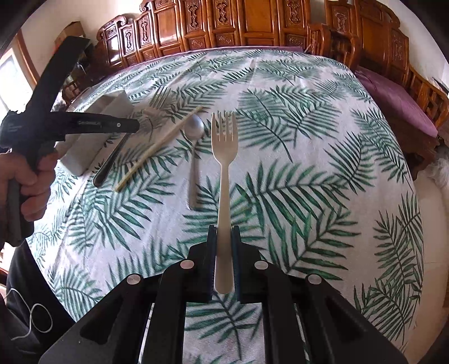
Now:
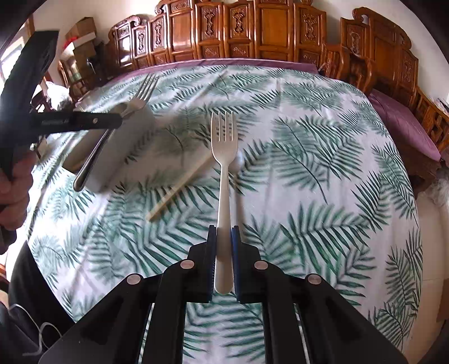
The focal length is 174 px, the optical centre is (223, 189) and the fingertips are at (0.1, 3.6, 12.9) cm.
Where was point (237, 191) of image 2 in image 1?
[195, 156]
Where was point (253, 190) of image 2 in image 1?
[210, 153]
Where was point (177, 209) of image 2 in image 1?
[140, 178]
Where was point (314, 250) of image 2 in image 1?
[276, 210]
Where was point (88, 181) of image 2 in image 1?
[72, 167]
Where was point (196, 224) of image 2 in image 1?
[154, 189]
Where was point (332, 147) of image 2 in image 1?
[302, 110]
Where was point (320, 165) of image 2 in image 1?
[287, 126]
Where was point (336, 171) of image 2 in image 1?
[305, 131]
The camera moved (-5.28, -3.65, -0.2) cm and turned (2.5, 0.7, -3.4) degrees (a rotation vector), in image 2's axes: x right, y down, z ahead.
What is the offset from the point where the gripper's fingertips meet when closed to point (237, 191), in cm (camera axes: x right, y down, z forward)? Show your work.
In image 1: (195, 156)
Lens distortion: small
Corrected for the turn = (195, 156) rotated by (-2.5, -0.7, 3.4) degrees = (195, 162)
Disparity in x = 195 - 237 = -42 px
Pixels from centre = 195 - 223 = -28 px
Depth = (focal length × move right - pixels from centre × move ahead) / disparity = (174 × (-5.28) - (-28) × (-0.2)) / (-42) = (-918.72 - 5.6) / (-42) = -924.32 / (-42) = 22.0 cm
Right of the camera ≈ 1.8 cm
Down from the camera ≈ 0.4 cm
From the fingertips = (right, down, depth) - fingertips = (1.8, 0.4, 22.0) - (0.1, 3.6, 12.9) = (1.7, -3.2, 9.1) cm
Between the fingers? no
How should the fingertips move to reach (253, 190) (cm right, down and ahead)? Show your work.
In image 1: (210, 153)
Lens distortion: small
Corrected for the turn = (210, 153) rotated by (-2.5, -0.7, 3.4) degrees = (210, 160)
Disparity in x = 210 - 253 = -43 px
Pixels from centre = 210 - 223 = -13 px
Depth = (focal length × move right - pixels from centre × move ahead) / disparity = (174 × (-5.28) - (-13) × (-0.2)) / (-43) = (-918.72 - 2.6) / (-43) = -921.32 / (-43) = 21.4 cm
Right of the camera = (x - centre x) × depth / focal length = (253 - 223) × 21.4 / 174 = 3.7 cm
Down from the camera = (y - centre y) × depth / focal length = (190 - 189) × 21.4 / 174 = 0.1 cm
From the fingertips = (right, down, depth) - fingertips = (3.7, 0.1, 21.4) - (0.1, 3.6, 12.9) = (3.6, -3.5, 8.5) cm
Between the fingers? no
